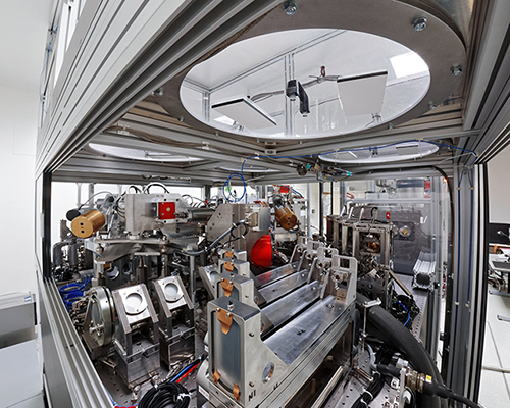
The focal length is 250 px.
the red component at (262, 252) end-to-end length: 13.1 cm.
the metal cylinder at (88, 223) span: 9.9 cm.
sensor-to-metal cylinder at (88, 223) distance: 72.2 cm.
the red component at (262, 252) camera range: 99.5 cm.
